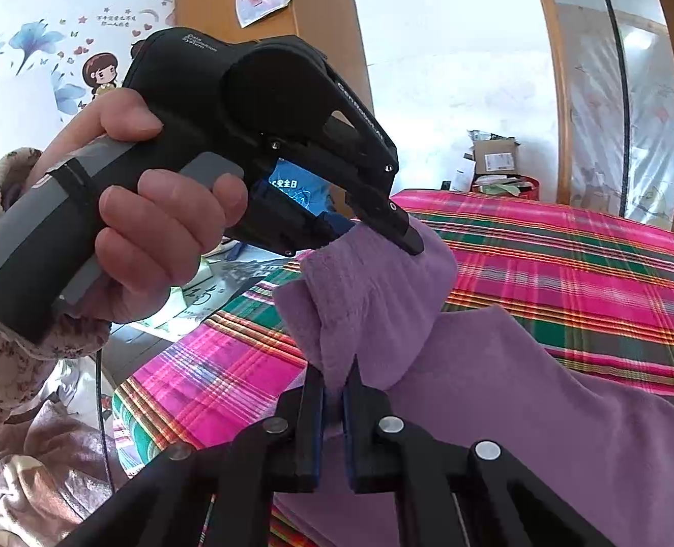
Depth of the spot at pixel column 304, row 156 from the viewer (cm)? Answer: 12.2 cm
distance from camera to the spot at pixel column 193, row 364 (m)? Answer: 0.297 m
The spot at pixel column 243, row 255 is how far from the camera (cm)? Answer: 84.8 cm
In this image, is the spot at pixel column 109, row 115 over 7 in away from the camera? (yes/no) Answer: no
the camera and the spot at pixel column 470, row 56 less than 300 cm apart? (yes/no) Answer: yes
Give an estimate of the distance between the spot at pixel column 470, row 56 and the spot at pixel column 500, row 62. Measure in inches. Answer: 5.7 in
